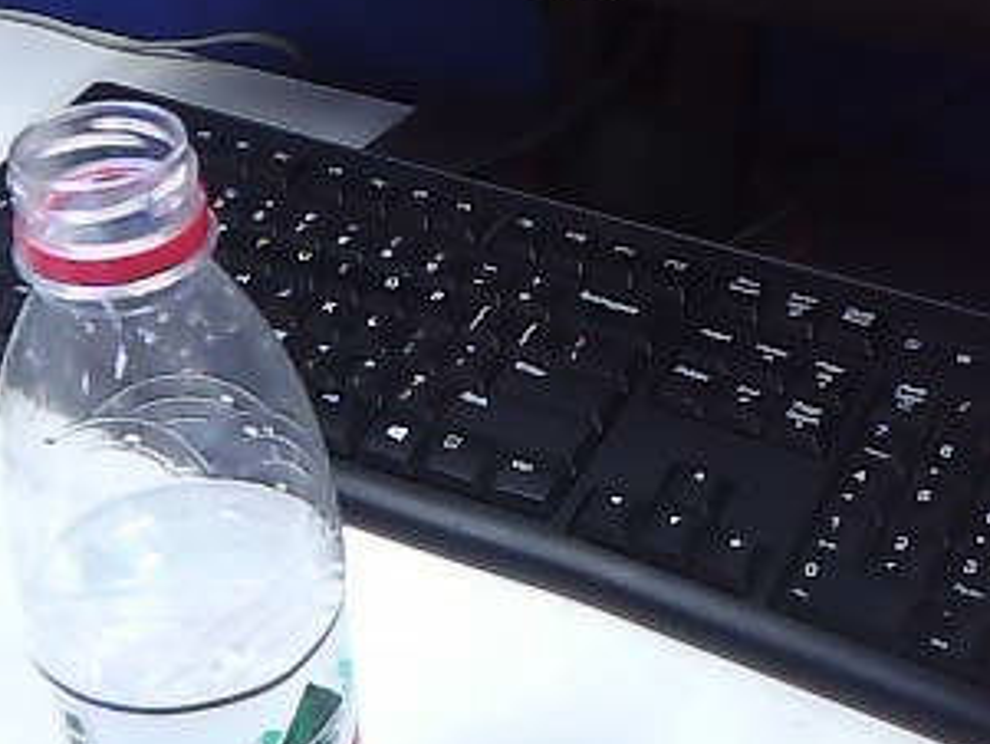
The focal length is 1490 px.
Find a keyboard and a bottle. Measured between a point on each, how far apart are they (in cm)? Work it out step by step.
Keyboard: at (879, 495), depth ~ 44.3 cm
Bottle: at (172, 495), depth ~ 25.1 cm
Gap across the image ~ 18.2 cm
Depth gap = 44.3 - 25.1 = 19.2 cm
Distance = sqrt(gap across the image**2 + depth gap**2) = sqrt(18.2**2 + 19.2**2) = 26.5 cm
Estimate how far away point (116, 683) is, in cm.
27.1
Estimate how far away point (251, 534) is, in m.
0.260
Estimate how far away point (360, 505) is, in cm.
47.7
